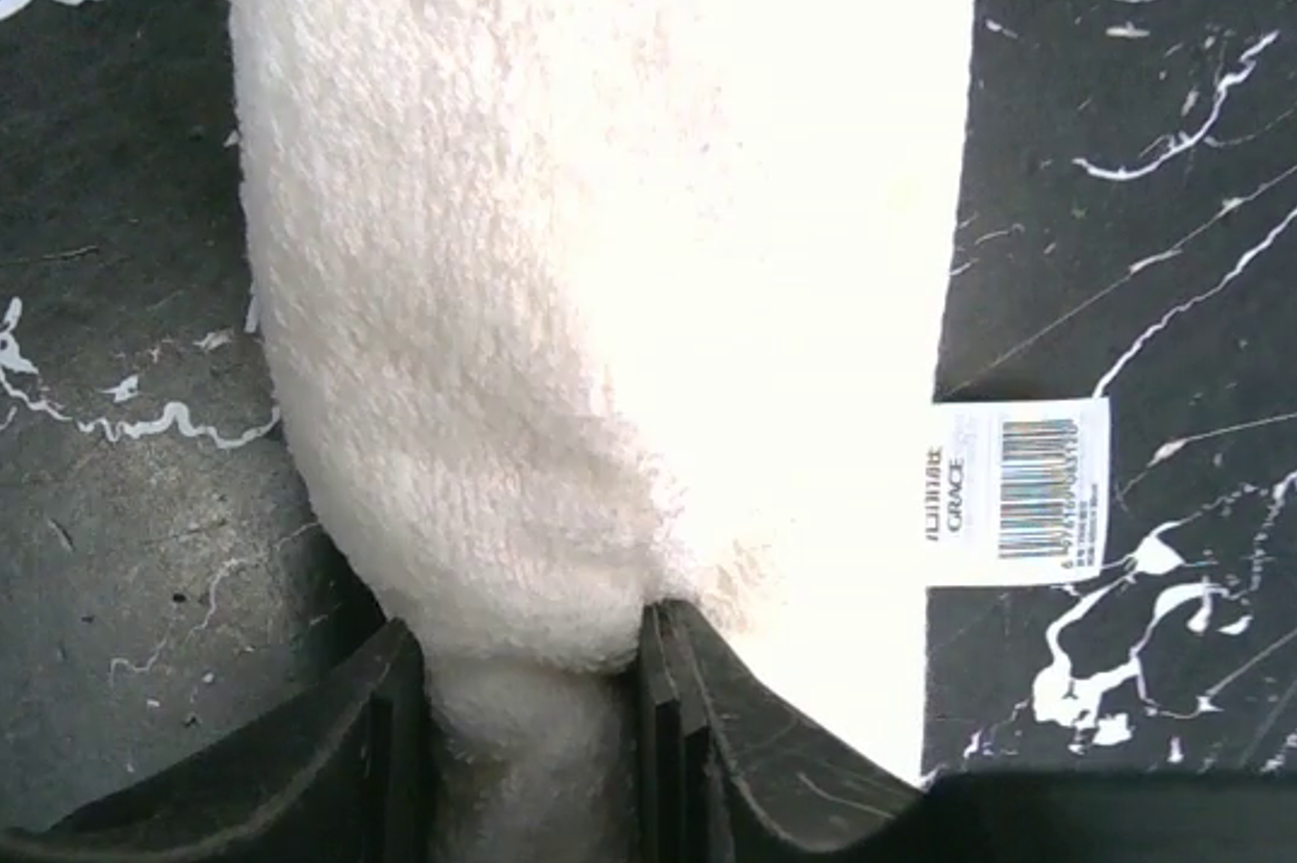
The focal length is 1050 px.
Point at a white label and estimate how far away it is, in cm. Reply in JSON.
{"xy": [1013, 451], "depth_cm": 17.5}
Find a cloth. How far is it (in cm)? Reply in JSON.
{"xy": [608, 116], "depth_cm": 10.8}
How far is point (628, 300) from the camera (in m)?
0.113
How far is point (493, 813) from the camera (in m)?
0.123
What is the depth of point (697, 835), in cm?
7.6
